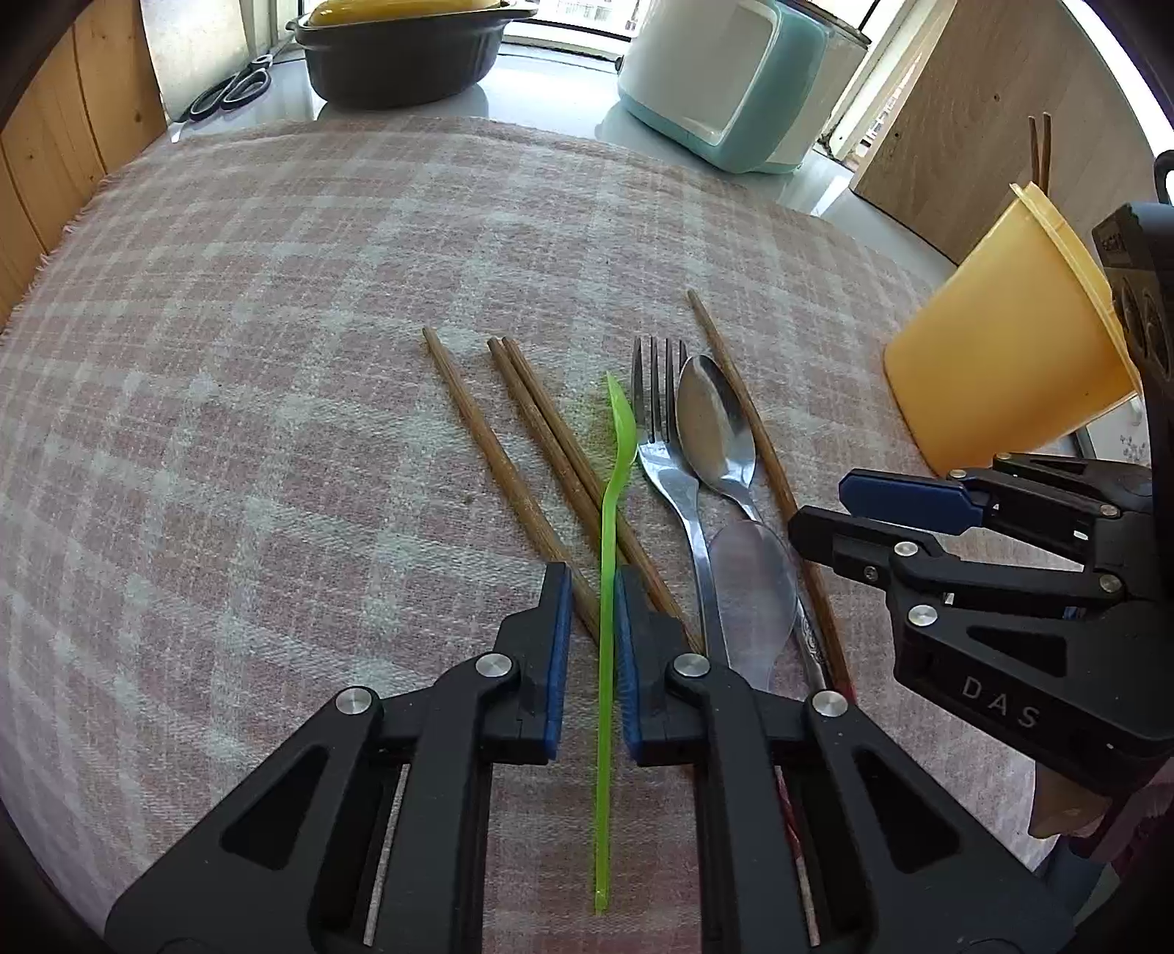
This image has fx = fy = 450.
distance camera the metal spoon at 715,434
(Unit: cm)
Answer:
Along the camera's viewing axis, the metal spoon at 715,434 is 15.4 cm out.
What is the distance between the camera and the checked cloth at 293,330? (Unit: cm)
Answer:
The distance between the lens and the checked cloth at 293,330 is 14.3 cm.
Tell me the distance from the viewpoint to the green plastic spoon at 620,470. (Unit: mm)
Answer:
The distance from the camera to the green plastic spoon at 620,470 is 145 mm.
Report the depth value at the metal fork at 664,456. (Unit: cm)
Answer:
From where the picture was taken, the metal fork at 664,456 is about 15.5 cm away.
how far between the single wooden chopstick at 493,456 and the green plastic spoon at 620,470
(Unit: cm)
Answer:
The distance separating the single wooden chopstick at 493,456 and the green plastic spoon at 620,470 is roughly 4.1 cm.
